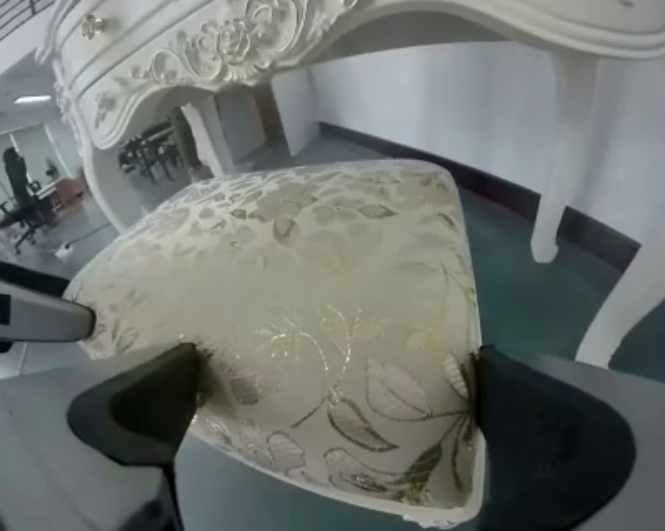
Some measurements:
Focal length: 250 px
What is the Euclidean distance between the point at [252, 392] and the point at [184, 177]? Measure in inches. Format: JSON
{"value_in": 93.4}
The point at [552, 117] to the point at [530, 238], how far? Measure in inches. Format: JSON
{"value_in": 14.6}
Please tell me the depth of the point at [184, 177] as seen from the camera. Measure in inches. Format: JSON
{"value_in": 75.5}
